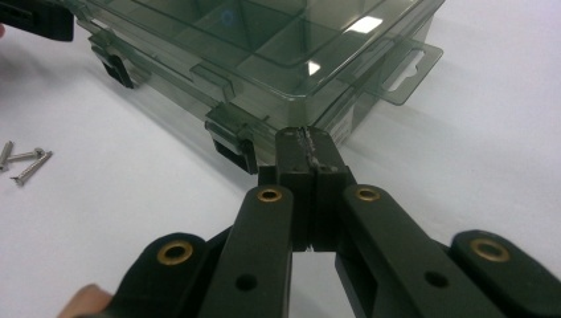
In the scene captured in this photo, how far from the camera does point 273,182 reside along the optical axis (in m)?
0.085

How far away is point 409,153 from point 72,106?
221 millimetres

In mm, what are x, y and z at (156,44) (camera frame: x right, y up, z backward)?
(-60, 55, -138)

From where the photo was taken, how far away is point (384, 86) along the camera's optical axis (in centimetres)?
13.4

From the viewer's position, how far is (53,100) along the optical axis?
0.677 feet

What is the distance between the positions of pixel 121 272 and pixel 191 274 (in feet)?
0.327

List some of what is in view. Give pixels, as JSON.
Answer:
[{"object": "box", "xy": [265, 45]}]

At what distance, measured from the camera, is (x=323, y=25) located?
16.4 cm

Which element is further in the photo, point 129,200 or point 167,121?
point 167,121

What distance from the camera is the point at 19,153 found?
0.592 ft

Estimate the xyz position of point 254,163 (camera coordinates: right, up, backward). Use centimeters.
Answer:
(-1.1, -0.2, -12.7)

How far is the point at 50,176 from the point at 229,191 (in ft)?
0.361

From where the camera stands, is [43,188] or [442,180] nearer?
[442,180]

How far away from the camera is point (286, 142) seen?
0.093 metres

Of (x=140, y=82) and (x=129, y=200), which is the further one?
(x=140, y=82)

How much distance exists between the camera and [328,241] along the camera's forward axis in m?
0.082

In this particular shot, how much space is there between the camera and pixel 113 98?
199mm

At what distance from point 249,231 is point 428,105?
14.4 cm
